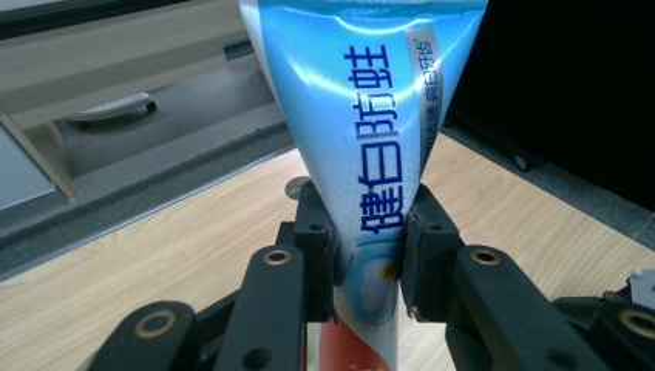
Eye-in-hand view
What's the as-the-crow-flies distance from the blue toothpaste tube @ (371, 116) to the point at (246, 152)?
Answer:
about 1609 mm
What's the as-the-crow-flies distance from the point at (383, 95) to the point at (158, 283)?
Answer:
about 382 mm
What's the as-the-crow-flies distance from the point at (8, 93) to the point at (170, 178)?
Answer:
about 598 mm
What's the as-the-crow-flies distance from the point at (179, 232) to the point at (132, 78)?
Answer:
about 1174 mm
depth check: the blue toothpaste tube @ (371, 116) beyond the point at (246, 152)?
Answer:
no
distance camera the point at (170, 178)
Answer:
about 1505 mm
